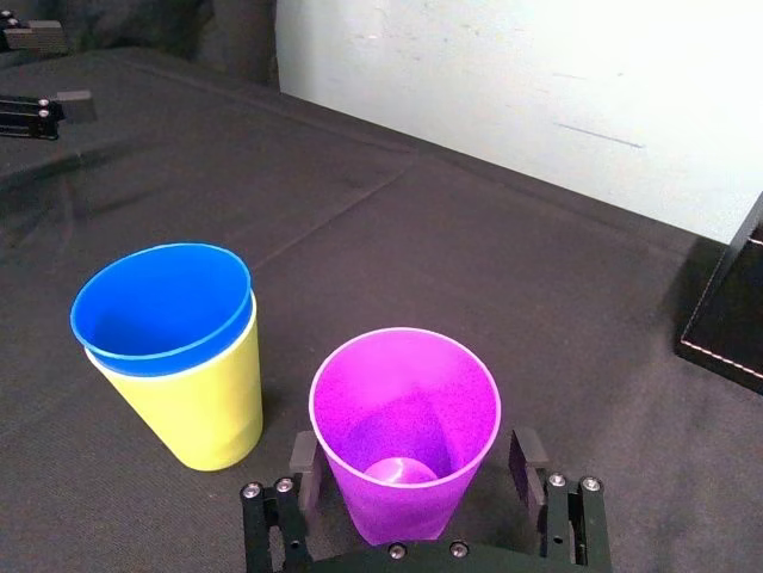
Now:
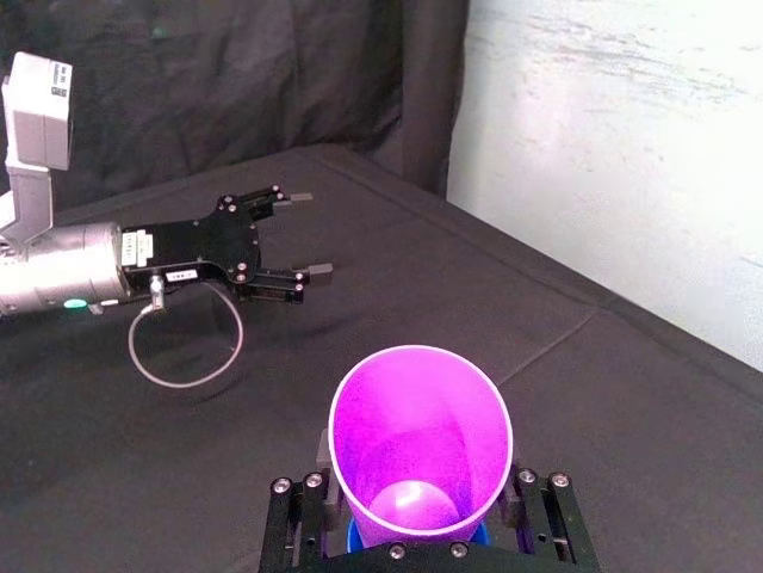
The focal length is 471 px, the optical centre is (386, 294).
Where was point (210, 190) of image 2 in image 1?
out of view
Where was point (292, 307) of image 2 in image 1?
[81, 190]
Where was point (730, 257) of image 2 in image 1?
[546, 123]
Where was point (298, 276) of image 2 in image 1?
[42, 102]
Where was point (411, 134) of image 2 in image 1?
[228, 32]
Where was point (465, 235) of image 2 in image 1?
[287, 112]
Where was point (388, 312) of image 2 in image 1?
[198, 182]
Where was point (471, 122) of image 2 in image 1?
[297, 25]
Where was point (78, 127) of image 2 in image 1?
out of view
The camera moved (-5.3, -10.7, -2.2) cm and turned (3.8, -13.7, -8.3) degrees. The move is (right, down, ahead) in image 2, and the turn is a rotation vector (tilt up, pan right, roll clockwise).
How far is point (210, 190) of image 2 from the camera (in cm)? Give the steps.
In image 1: out of view, so can't triangulate
Depth by eye: about 71.7 cm
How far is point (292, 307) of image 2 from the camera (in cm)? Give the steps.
In image 1: (81, 190)
Lens distortion: small
Corrected for the turn = (81, 190) rotated by (-3.8, 13.7, 8.3) degrees = (238, 202)
Shift in y = 202 - 307 = -105 px
Pixels from centre = 202 - 294 = -92 px
Depth = (focal length * move down - pixels from centre * move ahead) / shift = (471 * (-10.7) - (-92) * (-2.2)) / (-105) = (-5039.7 - 202.4) / (-105) = -5242.1 / (-105) = 49.9 cm
